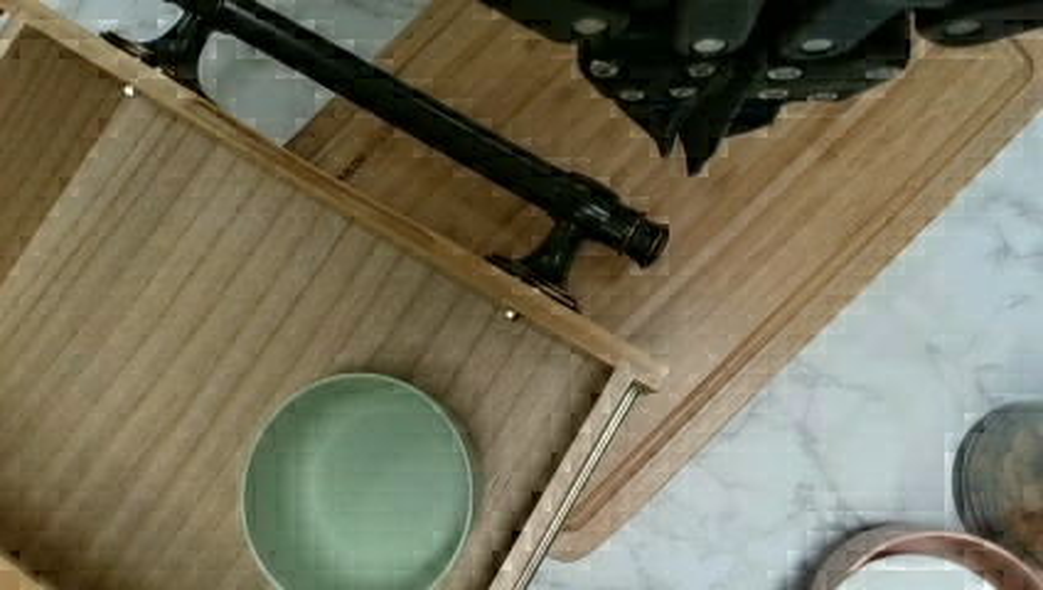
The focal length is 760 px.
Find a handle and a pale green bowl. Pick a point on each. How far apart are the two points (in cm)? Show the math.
Handle: pixel (429, 121), depth ≈ 37.4 cm
Pale green bowl: pixel (355, 485), depth ≈ 40.3 cm
Offset in the image plane ≈ 19.2 cm
Depth offset = 40.3 - 37.4 = 2.9 cm
Distance = √(offset in the image plane² + depth offset²) = √(19.2² + 2.9²) = 19.4 cm
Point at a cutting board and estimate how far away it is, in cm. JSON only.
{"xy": [800, 210], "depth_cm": 43.0}
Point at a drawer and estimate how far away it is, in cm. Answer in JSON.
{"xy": [185, 283], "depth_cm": 43.0}
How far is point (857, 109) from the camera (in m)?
0.435
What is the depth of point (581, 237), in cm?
36.3
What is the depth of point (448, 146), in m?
0.374
